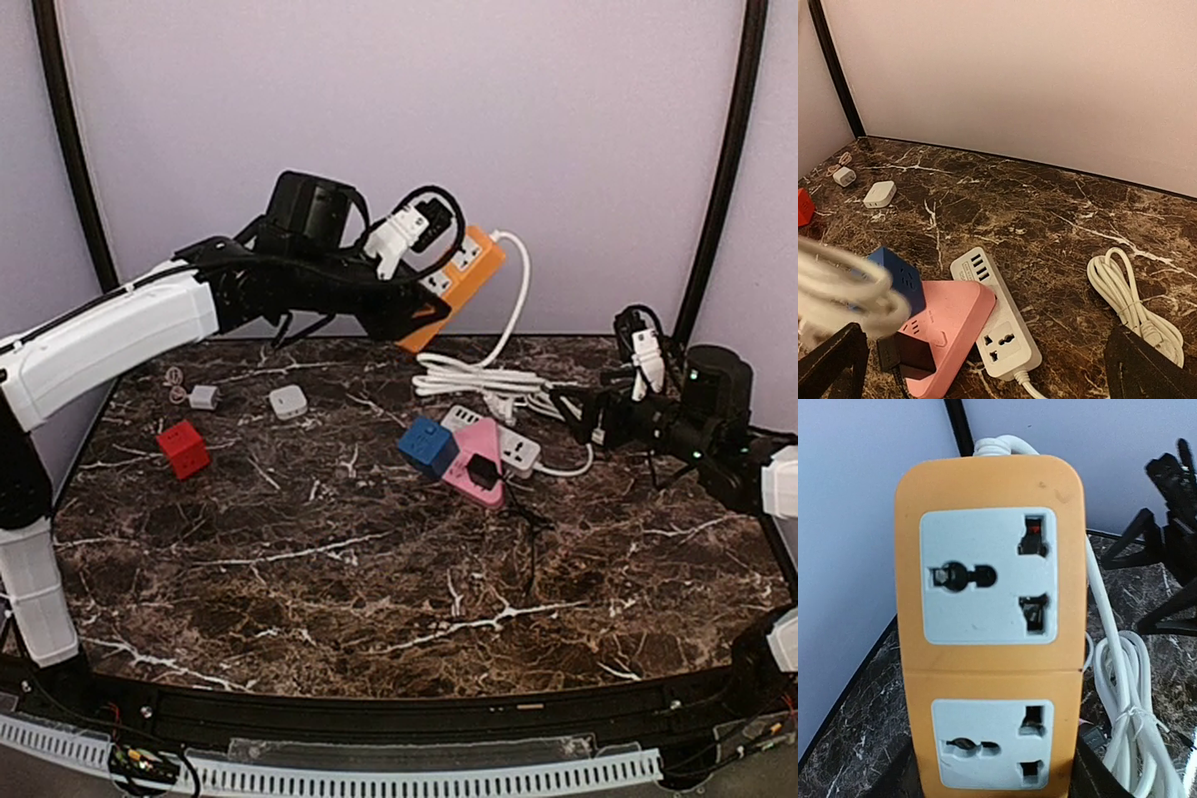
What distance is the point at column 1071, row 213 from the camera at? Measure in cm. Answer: That's 42.9 centimetres.
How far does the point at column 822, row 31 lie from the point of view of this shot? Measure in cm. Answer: Approximately 63.3 centimetres.
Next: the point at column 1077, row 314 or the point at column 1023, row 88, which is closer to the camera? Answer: Going with the point at column 1077, row 314.
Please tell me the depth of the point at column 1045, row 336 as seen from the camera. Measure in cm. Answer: It's roughly 28.5 centimetres from the lens.
